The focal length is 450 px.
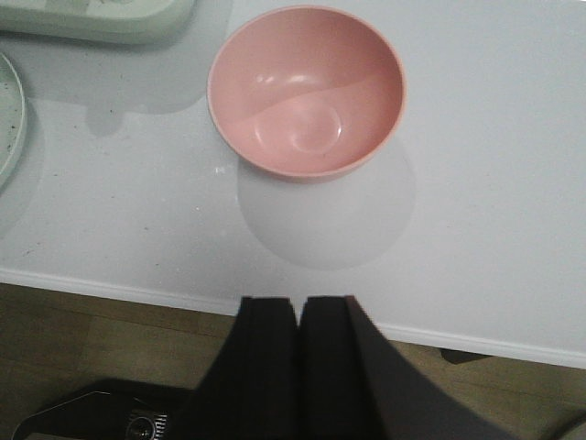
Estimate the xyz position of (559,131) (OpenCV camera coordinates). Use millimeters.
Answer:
(209, -63, 360)

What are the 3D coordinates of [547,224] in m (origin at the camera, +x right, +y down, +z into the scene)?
(0.184, 0.010, 0.333)

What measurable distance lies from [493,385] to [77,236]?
96.6 centimetres

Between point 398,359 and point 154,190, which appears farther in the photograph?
point 154,190

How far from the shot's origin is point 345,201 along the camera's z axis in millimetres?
341

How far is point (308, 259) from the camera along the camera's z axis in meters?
0.33

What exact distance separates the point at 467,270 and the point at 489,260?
0.060ft

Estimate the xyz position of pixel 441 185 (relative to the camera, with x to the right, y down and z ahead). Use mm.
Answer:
(111, -19, 344)

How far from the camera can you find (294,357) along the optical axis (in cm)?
8.8

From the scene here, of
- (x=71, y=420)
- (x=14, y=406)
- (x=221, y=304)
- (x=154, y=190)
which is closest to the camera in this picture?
(x=221, y=304)

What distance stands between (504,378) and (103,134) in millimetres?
990

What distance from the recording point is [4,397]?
100.5cm

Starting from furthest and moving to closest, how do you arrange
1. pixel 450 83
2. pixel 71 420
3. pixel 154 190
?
1. pixel 71 420
2. pixel 450 83
3. pixel 154 190

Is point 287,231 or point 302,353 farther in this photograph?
point 287,231

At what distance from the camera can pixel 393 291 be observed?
31.6cm

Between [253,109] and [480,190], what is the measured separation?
18.6 centimetres

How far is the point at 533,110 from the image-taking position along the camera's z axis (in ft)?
1.20

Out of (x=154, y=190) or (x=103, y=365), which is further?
(x=103, y=365)

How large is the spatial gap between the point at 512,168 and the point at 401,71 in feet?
0.41

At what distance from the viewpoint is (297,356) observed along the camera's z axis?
3.59 inches

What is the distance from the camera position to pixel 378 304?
1.027 ft

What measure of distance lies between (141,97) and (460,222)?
0.27 metres

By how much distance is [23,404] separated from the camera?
999 millimetres
